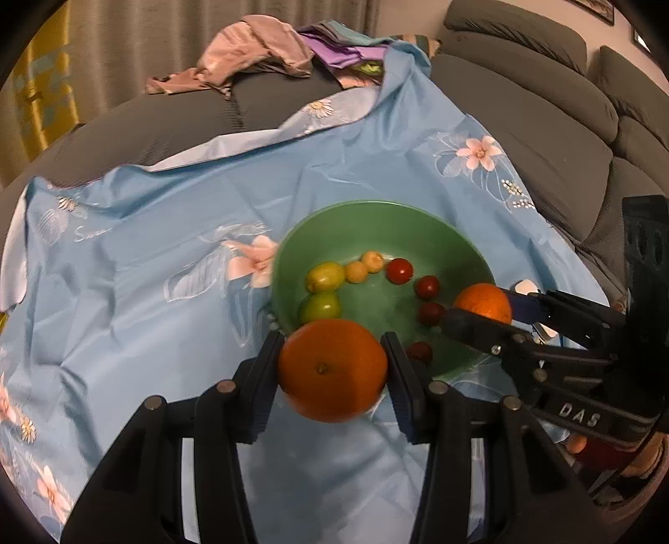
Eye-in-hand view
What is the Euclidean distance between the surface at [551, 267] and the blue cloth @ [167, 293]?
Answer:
55.1 centimeters
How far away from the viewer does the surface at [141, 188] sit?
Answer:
36.1 centimeters
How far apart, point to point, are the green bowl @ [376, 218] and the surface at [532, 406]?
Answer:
25.2 centimeters
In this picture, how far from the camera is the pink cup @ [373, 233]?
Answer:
not in the image
